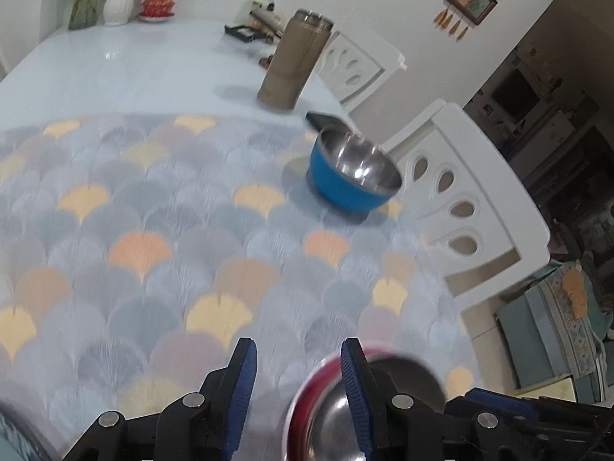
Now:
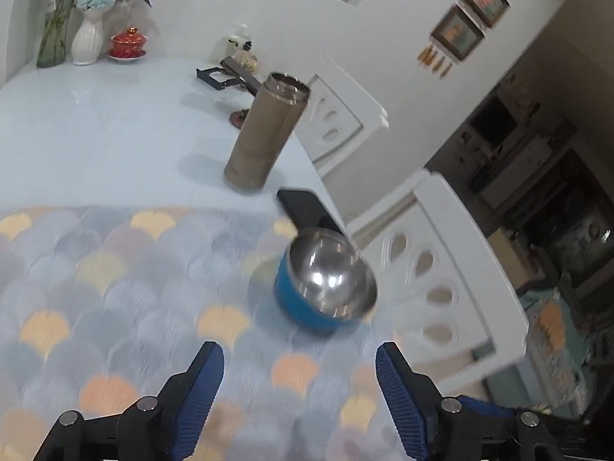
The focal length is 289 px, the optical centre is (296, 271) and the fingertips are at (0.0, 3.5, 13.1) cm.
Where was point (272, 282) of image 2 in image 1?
[303, 172]
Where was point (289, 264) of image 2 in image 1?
[321, 142]
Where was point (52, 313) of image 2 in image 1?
[93, 186]
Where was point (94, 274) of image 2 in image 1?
[138, 156]
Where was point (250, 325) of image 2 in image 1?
[284, 201]
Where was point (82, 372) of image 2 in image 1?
[115, 231]
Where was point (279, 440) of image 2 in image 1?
[311, 305]
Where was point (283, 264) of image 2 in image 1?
[314, 147]
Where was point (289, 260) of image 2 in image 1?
[321, 140]
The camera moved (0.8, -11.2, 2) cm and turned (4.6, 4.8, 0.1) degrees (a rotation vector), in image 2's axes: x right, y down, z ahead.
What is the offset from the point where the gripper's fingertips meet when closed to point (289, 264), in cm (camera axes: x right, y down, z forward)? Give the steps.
Match in image 1: (321, 142)
Lens distortion: too large to triangulate
Depth ≈ 29.2 cm
Right of the camera = (x − centre x) × depth ÷ focal length = (289 − 296) × 29.2 ÷ 289 = -0.7 cm
Down from the camera = (y − centre y) × depth ÷ focal length = (264 − 271) × 29.2 ÷ 289 = -0.7 cm
From the fingertips = (right, down, depth) − fingertips = (-0.7, -0.7, 29.2) − (0.0, 3.5, 13.1) = (-0.7, -4.2, 16.1) cm
Between the fingers? no
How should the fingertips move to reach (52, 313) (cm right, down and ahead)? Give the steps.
Match in image 1: (93, 186)
Lens distortion: too large to triangulate
Depth ≈ 20.5 cm
Right of the camera ≈ -23.9 cm
Down from the camera ≈ 4.1 cm
From the fingertips = (right, down, depth) − fingertips = (-23.9, 4.1, 20.5) − (0.0, 3.5, 13.1) = (-23.9, 0.6, 7.4) cm
Between the fingers? no
